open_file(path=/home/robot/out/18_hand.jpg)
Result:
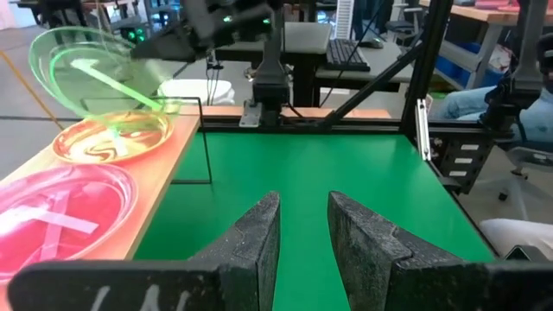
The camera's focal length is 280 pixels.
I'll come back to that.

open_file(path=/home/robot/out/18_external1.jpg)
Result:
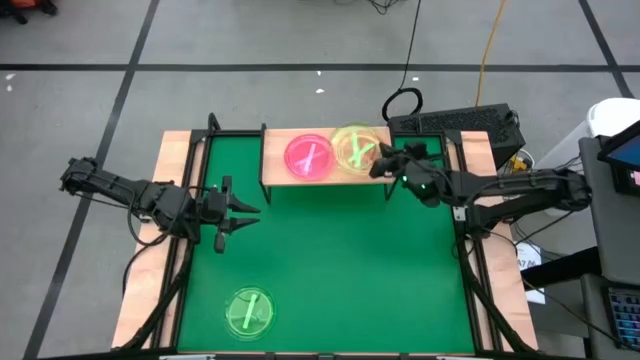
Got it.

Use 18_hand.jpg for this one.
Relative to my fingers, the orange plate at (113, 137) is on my left.
